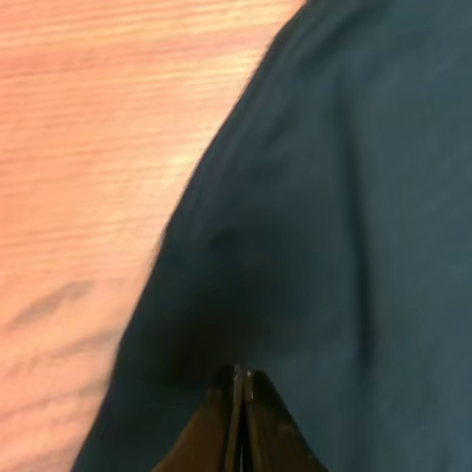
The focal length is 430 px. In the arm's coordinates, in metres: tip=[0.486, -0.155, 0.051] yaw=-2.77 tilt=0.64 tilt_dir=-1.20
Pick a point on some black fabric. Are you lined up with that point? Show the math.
Black fabric: pixel (454, 236)
Where the gripper would land if lowered vertically: (242, 360)
Error right in the image ≈ 0.079 m
Error up in the image ≈ 0.045 m
Image right, in the arm's axes = (cos(yaw), sin(yaw)) = (cos(-2.77), sin(-2.77)) = (-0.932, -0.363)
Image up, in the arm's axes = (-sin(yaw), cos(yaw)) = (0.363, -0.932)
Move = error right · image right + error up · image up = 0.079 · (-0.932, -0.363) + 0.045 · (0.363, -0.932) = (-0.057, -0.071) m
Goal = tip + move = (0.486, -0.155) + (-0.057, -0.071) = (0.429, -0.226) m
Length of the move = √((-0.057)² + (-0.071)²) = 0.091 m
Lined up (within 0.02 m)? 0.091 ≥ 0.02, so no
